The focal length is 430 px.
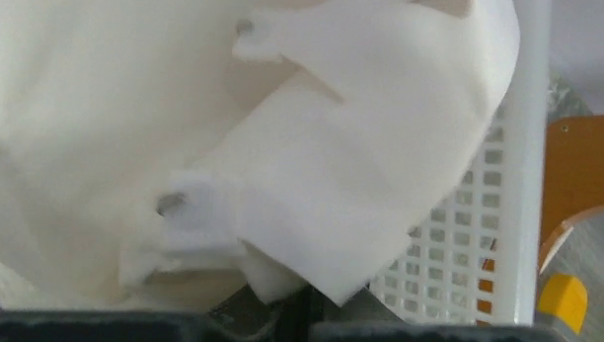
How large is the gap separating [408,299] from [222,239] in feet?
0.513

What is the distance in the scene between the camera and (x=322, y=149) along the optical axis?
0.097 m

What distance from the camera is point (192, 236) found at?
9.8 centimetres

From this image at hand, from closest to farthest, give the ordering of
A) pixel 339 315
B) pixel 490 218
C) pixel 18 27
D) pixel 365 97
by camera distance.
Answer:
pixel 339 315 < pixel 365 97 < pixel 18 27 < pixel 490 218

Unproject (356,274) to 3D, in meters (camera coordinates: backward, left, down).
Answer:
(-0.094, -0.012, 0.023)

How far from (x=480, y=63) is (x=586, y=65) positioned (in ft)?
1.090

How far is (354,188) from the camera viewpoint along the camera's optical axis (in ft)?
0.317

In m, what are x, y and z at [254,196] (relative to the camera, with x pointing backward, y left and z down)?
(-0.095, 0.010, 0.006)

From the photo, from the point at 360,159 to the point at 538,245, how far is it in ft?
0.438

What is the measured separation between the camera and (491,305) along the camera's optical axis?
0.628 feet

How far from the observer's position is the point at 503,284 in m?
0.186

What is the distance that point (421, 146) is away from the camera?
3.79 inches

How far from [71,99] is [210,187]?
0.085 m

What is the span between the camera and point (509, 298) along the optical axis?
18.5 centimetres

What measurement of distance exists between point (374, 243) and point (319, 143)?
0.026m

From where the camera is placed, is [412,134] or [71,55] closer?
[412,134]

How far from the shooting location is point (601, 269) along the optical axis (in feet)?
1.351

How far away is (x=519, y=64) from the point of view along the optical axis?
7.13 inches

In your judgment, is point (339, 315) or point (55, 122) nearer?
point (339, 315)

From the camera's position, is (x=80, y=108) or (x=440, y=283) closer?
(x=80, y=108)

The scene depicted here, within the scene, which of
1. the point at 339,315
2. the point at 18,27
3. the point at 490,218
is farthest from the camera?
the point at 490,218

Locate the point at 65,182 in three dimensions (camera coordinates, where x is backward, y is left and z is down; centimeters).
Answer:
(-15.0, 8.0, 0.4)

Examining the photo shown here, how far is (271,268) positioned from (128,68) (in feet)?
0.336
